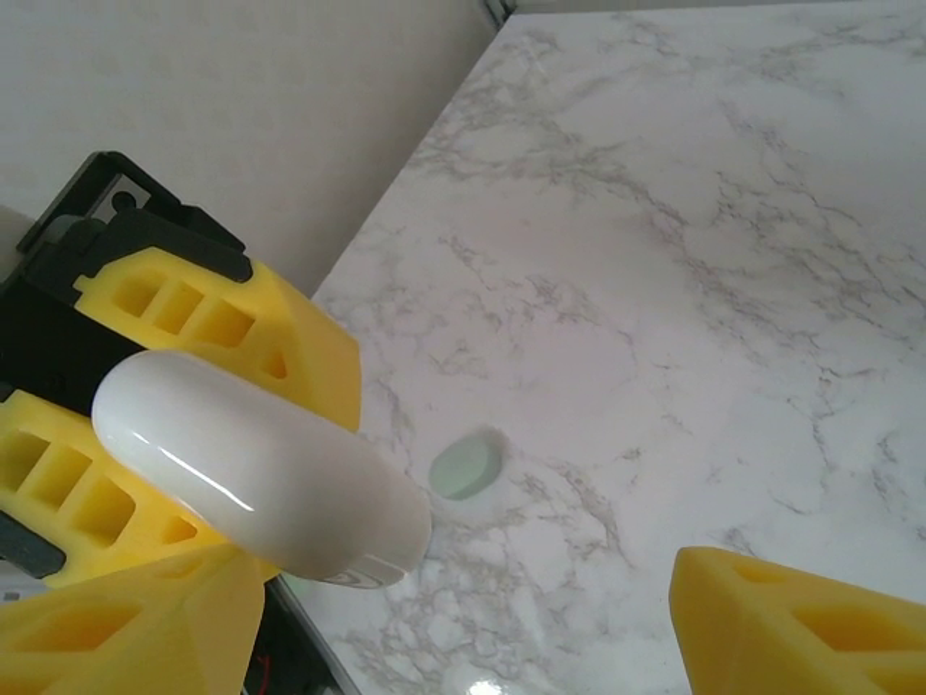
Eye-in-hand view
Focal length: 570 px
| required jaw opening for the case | 22 mm |
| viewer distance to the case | 81 mm |
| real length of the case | 60 mm |
